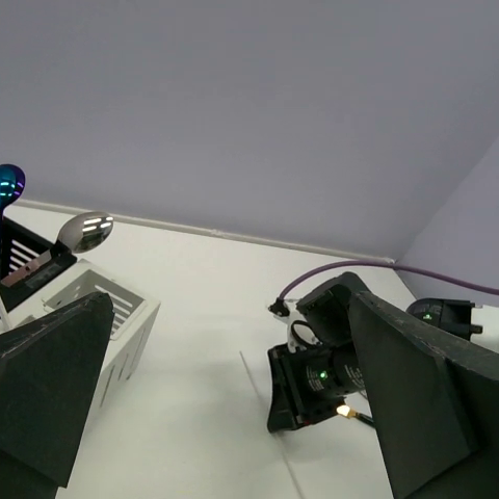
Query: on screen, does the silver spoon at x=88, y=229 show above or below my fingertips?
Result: above
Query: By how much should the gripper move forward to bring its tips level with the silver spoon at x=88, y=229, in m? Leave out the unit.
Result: 0.236
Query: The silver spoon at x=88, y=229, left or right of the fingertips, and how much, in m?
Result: 0.173 to the left
